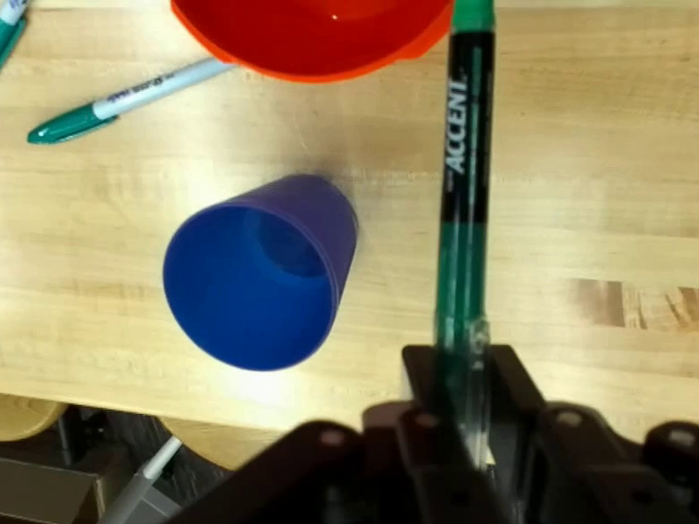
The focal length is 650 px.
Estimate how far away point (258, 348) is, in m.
0.324
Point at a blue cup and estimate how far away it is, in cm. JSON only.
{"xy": [258, 255], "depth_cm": 38.5}
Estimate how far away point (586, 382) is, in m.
0.378
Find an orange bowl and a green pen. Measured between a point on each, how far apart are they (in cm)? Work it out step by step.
Orange bowl: at (310, 41), depth ≈ 30.5 cm
Green pen: at (461, 318), depth ≈ 15.1 cm
Difference in the image plane ≈ 13.7 cm
Depth difference = 30.5 - 15.1 = 15.4 cm
Total distance = √(difference in the image plane² + depth difference²) = √(13.7² + 15.4²) = 20.6 cm
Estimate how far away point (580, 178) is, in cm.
33.1
